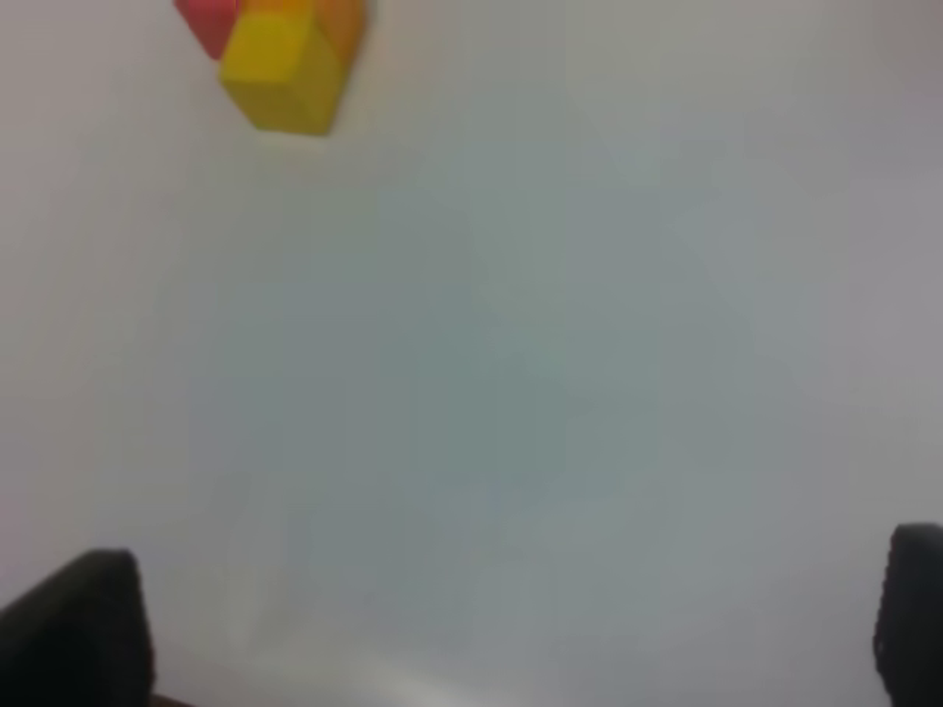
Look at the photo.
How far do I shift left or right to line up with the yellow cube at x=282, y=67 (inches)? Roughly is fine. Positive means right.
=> -3
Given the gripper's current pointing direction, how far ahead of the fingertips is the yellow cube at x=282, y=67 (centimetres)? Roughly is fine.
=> 33
